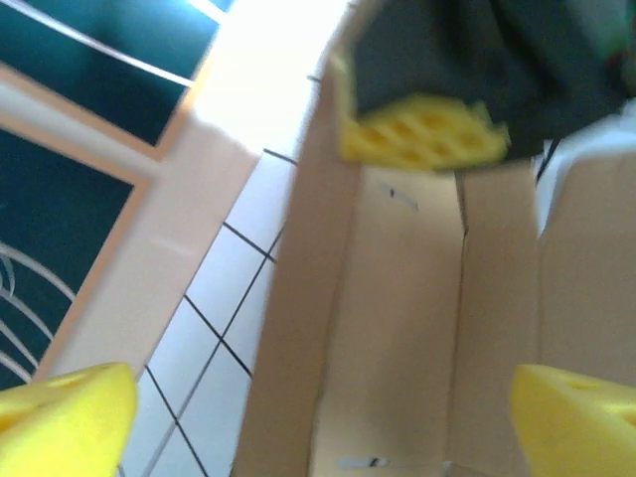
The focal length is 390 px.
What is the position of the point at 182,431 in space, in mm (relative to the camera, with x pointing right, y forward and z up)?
(-138, 401, -196)

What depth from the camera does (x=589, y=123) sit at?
100mm

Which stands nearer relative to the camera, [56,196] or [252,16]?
[56,196]

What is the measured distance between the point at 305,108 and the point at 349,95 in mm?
337

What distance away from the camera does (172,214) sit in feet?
1.405

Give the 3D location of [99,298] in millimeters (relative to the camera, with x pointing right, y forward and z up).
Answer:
(-229, 413, -61)

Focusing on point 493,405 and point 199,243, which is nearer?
point 493,405

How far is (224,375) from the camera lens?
1.273ft

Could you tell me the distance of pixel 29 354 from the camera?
390 millimetres

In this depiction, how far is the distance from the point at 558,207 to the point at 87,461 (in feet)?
0.884

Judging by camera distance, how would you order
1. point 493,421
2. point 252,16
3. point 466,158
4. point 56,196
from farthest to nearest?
1. point 252,16
2. point 56,196
3. point 493,421
4. point 466,158

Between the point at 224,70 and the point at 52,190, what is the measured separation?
0.658 ft

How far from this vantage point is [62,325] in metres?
0.400

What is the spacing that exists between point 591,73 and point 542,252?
0.182 metres

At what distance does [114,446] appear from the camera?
8.6 cm

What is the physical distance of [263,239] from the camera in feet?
1.363

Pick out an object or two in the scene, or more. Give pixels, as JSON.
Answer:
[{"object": "cardboard panel", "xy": [397, 329]}]

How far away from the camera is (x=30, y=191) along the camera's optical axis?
340 mm
